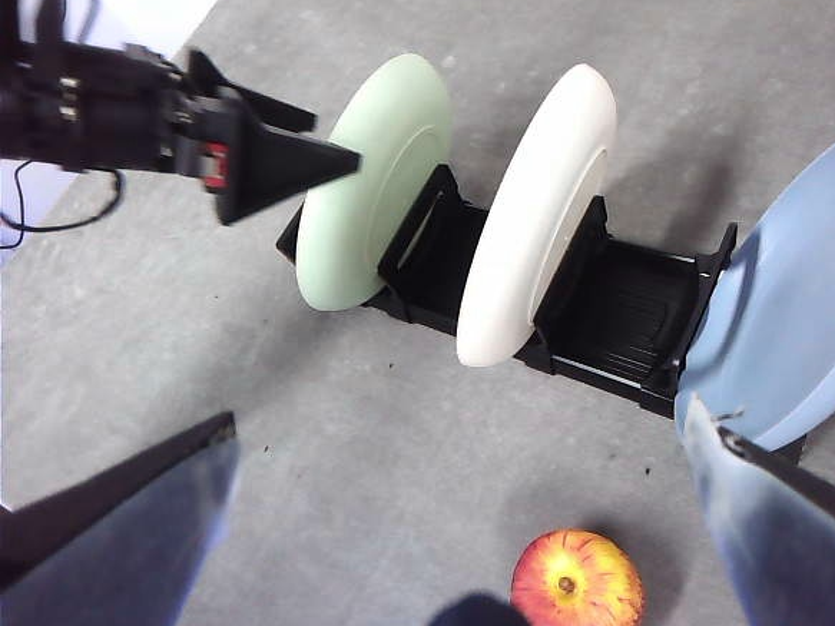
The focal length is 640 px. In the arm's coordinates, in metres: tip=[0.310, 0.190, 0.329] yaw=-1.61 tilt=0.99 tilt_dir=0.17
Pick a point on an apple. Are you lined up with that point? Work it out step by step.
Apple: at (579, 590)
Going straight down, the gripper lands at: (611, 618)
Offset right in the picture ≈ -0.015 m
Offset up in the picture ≈ 0.013 m
Picture right, in the arm's axes = (cos(yaw), sin(yaw)) = (cos(-1.61), sin(-1.61)) = (-0.039, -0.999)
Picture up, in the arm's axes = (-sin(yaw), cos(yaw)) = (0.999, -0.039)
Move = offset right × picture right + offset up × picture up = -0.015 × (-0.039, -0.999) + 0.013 × (0.999, -0.039) = (0.014, 0.014) m
Target = tip + move = (0.310, 0.190) + (0.014, 0.014) = (0.324, 0.204) m
Length of the move = √(0.014² + 0.014²) = 0.01980 m
Lined up (within 0.02 m)? 0.01980 < 0.02, so yes
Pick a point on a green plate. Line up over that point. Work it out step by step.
Green plate: at (378, 179)
Going straight down, the gripper lands at: (611, 618)
Offset right in the picture ≈ -0.109 m
Offset up in the picture ≈ 0.248 m
Picture right, in the arm's axes = (cos(yaw), sin(yaw)) = (cos(-1.61), sin(-1.61)) = (-0.039, -0.999)
Picture up, in the arm's axes = (-sin(yaw), cos(yaw)) = (0.999, -0.039)
Move = offset right × picture right + offset up × picture up = -0.109 × (-0.039, -0.999) + 0.248 × (0.999, -0.039) = (0.252, 0.099) m
Target = tip + move = (0.310, 0.190) + (0.252, 0.099) = (0.562, 0.289) m
Length of the move = √(0.252² + 0.099²) = 0.271 m
Already lined up (within 0.02 m)? 0.271 ≥ 0.02, so no
